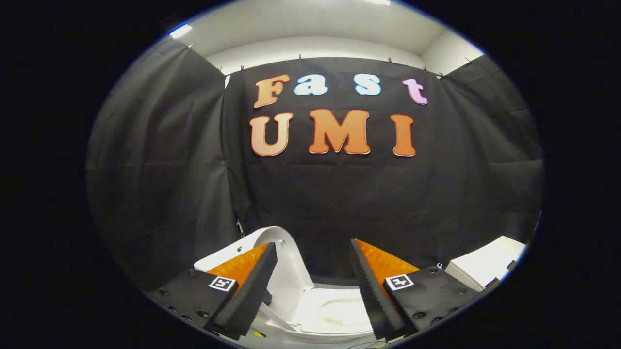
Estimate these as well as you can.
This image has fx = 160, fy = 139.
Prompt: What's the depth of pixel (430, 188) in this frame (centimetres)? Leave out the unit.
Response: 93.7

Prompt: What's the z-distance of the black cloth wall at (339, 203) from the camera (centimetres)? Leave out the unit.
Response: 108.0

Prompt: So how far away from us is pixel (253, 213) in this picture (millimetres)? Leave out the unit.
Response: 1289

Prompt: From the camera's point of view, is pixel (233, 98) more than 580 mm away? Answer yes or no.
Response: Yes.

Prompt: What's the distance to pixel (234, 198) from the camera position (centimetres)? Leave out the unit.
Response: 121.8

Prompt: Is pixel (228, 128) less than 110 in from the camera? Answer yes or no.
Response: Yes.

